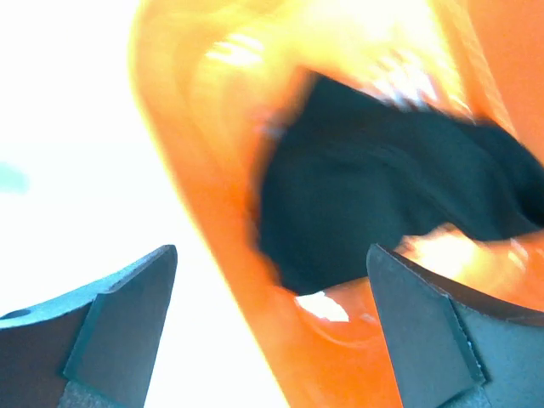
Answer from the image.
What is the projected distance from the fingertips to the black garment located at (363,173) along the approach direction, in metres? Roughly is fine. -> 0.16
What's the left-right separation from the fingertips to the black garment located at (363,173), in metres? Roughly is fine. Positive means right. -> +0.09
